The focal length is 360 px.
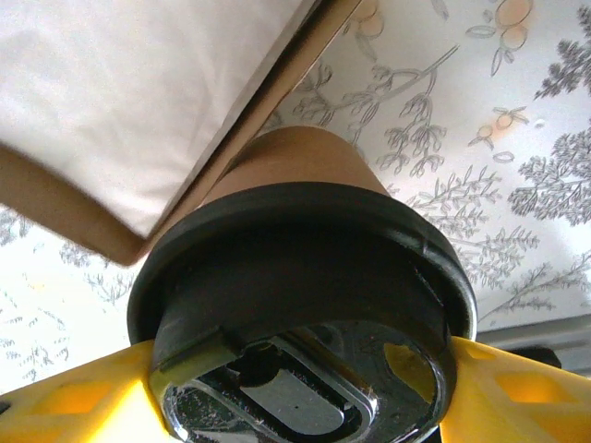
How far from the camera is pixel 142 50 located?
117 mm

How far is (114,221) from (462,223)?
16.5cm

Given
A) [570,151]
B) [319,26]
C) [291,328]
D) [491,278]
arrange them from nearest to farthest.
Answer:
[291,328], [319,26], [570,151], [491,278]

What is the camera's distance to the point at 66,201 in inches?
5.38

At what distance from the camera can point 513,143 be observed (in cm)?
16.5

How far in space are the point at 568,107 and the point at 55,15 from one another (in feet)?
0.658

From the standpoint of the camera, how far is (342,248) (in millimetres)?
72

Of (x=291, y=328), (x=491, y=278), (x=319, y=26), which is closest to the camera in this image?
(x=291, y=328)

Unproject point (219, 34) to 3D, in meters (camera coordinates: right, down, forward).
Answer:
(-0.025, -0.059, 0.112)

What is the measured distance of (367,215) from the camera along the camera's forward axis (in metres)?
0.072

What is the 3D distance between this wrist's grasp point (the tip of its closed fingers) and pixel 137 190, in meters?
0.089

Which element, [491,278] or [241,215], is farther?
[491,278]

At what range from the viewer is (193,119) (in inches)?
4.94

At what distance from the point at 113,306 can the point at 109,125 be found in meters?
0.142

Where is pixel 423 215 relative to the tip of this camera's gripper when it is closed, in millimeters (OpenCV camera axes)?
(64, -39, 93)

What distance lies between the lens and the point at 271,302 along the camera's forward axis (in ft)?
0.211

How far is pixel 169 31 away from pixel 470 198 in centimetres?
15.2

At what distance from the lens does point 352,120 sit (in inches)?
6.38

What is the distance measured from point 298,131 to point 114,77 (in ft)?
0.232

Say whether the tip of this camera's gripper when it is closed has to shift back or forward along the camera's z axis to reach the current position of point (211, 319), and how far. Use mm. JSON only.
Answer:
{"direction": "back", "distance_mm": 27}

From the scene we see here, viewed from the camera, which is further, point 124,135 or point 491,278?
point 491,278

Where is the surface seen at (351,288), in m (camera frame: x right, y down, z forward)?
(0.010, 0.012, 0.066)

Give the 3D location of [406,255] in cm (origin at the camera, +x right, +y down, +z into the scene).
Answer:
(2.3, 0.7, 7.7)

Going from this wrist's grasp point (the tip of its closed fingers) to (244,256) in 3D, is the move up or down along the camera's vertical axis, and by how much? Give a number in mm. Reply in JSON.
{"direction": "up", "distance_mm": 29}

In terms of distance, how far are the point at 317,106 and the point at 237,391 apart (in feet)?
0.401

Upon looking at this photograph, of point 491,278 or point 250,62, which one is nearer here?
point 250,62

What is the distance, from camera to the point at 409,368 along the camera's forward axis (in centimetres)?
7.3
